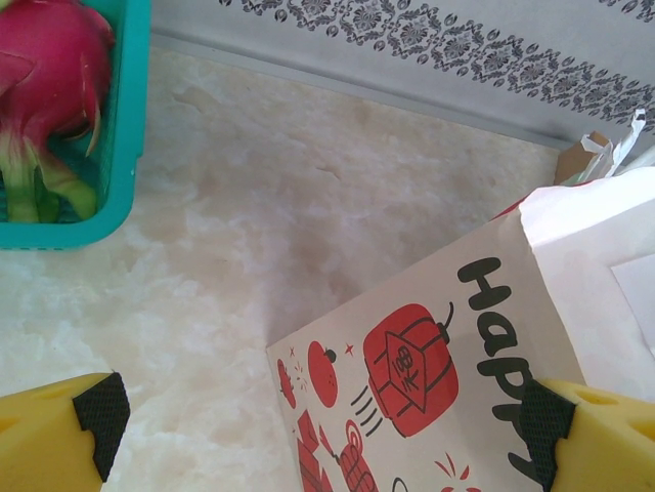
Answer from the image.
Relative to the paper bag located at <401, 386>, the dragon fruit located at <55, 41> in camera depth is farther.
To place the paper bag located at <401, 386> at the dragon fruit located at <55, 41>, the robot would have to move it horizontally to the left in the image.
The dragon fruit located at <55, 41> is the target; the vertical direction the paper bag located at <401, 386> needs to travel in the image is up.
